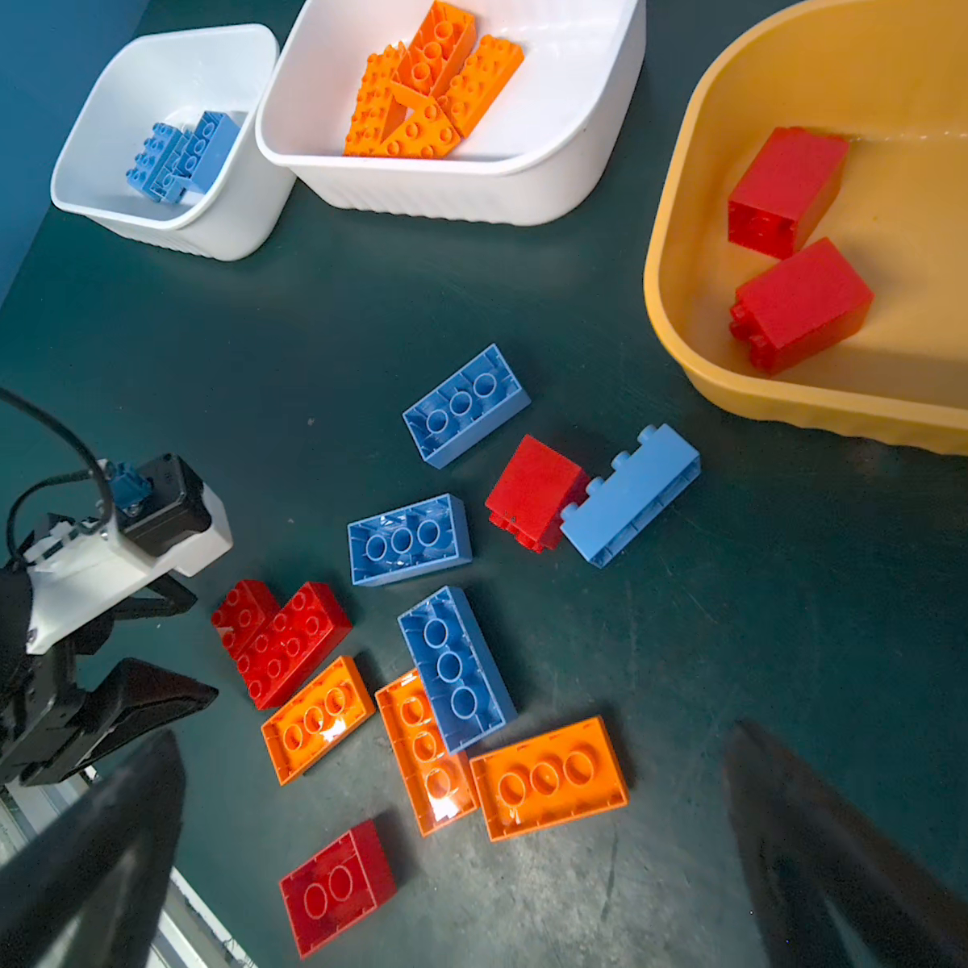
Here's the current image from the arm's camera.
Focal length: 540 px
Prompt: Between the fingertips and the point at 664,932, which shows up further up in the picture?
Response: the fingertips

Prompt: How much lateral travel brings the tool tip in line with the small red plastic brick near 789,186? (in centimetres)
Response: right 15.9 centimetres

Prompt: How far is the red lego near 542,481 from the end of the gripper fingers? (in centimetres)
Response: 17.9 centimetres

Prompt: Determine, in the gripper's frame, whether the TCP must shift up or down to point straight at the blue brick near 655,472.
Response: down

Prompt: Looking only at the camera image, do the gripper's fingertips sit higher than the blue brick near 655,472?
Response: no

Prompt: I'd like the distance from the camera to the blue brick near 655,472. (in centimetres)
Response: 23.9 centimetres

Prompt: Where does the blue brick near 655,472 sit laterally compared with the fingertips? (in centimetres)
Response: right 9.6 centimetres

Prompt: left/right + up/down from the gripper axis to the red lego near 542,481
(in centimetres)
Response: right 5.0 centimetres; down 3.5 centimetres

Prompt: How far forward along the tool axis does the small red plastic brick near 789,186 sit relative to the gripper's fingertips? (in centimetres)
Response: 21.2 centimetres

